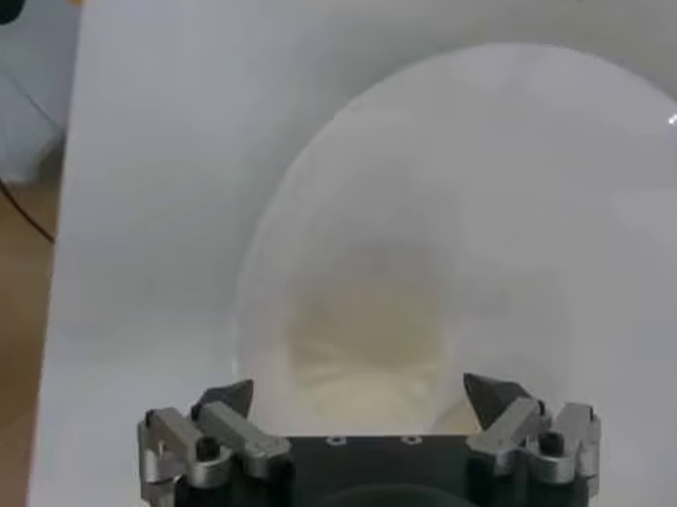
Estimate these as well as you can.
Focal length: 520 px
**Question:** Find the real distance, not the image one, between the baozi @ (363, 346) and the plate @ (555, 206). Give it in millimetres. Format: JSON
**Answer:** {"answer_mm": 136}

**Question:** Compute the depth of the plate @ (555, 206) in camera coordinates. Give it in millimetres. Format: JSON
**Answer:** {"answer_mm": 298}

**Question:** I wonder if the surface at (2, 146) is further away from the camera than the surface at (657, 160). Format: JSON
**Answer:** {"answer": true}

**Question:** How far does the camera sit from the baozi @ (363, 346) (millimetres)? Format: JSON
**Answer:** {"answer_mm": 281}

